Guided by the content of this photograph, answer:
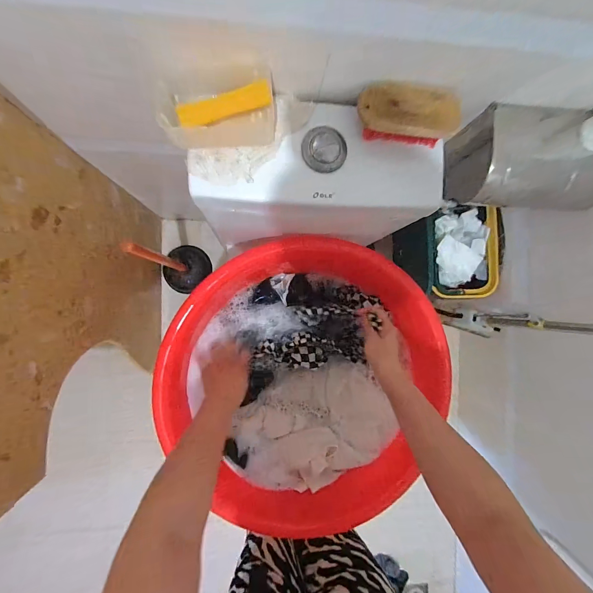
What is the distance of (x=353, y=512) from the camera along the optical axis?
24.08 inches

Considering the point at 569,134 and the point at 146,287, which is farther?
the point at 146,287

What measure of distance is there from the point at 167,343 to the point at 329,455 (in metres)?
0.380

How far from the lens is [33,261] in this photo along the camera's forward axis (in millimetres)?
471

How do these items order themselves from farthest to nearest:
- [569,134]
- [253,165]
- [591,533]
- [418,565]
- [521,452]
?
[418,565] → [521,452] → [591,533] → [569,134] → [253,165]

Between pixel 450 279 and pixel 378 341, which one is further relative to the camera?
pixel 450 279

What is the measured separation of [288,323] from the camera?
63.6cm

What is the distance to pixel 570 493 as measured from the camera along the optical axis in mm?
915

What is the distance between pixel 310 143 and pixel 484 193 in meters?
0.266

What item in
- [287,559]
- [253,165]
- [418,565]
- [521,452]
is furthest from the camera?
[418,565]

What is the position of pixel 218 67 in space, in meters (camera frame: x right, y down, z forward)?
(-0.094, -0.275, 0.377)

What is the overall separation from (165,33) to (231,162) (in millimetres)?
162

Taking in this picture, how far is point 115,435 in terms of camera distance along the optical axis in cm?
145.6

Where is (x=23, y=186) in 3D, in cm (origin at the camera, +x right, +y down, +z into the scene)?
(-38.5, -15.5, 44.1)

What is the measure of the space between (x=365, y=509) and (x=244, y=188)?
0.624 metres

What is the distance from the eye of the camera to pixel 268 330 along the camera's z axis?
623 mm

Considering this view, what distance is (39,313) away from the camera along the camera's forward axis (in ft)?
1.596

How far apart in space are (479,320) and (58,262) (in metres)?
1.004

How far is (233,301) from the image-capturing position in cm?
62.4

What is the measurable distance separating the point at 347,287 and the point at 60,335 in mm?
523

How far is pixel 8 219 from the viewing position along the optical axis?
16.62 inches

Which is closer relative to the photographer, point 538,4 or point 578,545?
point 538,4

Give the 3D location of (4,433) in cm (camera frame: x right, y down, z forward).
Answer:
(-39.2, 18.4, 42.1)
